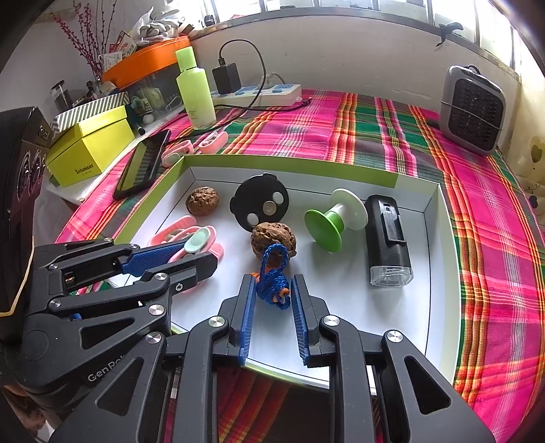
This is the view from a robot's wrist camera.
Of the spot at pixel 238,364 and the spot at pixel 383,151, which has the smaller depth?
The spot at pixel 238,364 is closest.
How far from the camera would you say the spot at pixel 105,227 is? Report lengths in millimeters.
The depth is 208 mm.
Nearer to camera: the spot at pixel 382,187, or the spot at pixel 148,183?
The spot at pixel 382,187.
